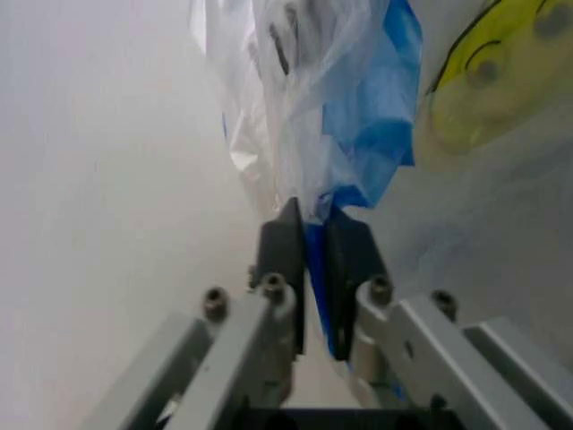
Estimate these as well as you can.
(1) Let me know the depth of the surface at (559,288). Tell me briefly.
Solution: About 20.1 centimetres.
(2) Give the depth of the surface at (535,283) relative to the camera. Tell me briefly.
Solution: Close to 20.1 centimetres.
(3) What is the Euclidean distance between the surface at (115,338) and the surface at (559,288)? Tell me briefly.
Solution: Close to 36.5 centimetres.
